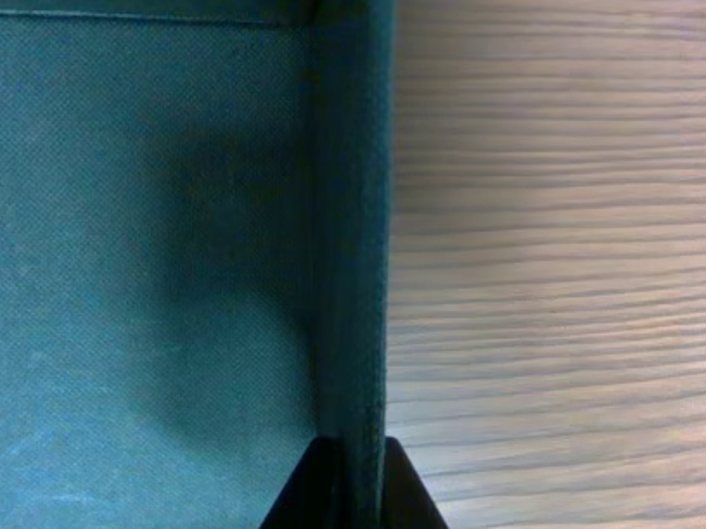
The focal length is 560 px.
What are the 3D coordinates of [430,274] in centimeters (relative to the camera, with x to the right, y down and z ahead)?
(2.0, 0.2, 14.5)

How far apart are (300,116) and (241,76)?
0.016 metres

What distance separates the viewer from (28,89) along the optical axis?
0.121 meters

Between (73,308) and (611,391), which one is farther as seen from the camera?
(611,391)

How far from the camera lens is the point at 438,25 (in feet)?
0.456

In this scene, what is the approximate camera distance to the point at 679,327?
0.533 feet

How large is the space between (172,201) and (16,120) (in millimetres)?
37

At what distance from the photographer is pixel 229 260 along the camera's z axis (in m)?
0.132

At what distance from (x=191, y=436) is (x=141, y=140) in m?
0.070

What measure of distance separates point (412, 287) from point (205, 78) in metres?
0.071

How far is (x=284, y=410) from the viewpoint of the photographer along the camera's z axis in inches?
5.40

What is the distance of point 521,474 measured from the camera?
0.156 meters

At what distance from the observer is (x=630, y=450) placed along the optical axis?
0.535 feet

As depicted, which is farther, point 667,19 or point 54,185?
point 667,19

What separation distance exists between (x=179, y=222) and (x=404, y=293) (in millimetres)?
58

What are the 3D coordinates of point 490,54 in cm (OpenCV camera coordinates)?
(3.5, -5.3, 14.3)

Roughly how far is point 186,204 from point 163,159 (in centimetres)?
1.1

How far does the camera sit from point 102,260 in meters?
0.127

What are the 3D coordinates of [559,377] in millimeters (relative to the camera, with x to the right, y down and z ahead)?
(57, 31, 156)

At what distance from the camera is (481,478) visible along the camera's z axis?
154 mm

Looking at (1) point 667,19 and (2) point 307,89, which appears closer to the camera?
(2) point 307,89
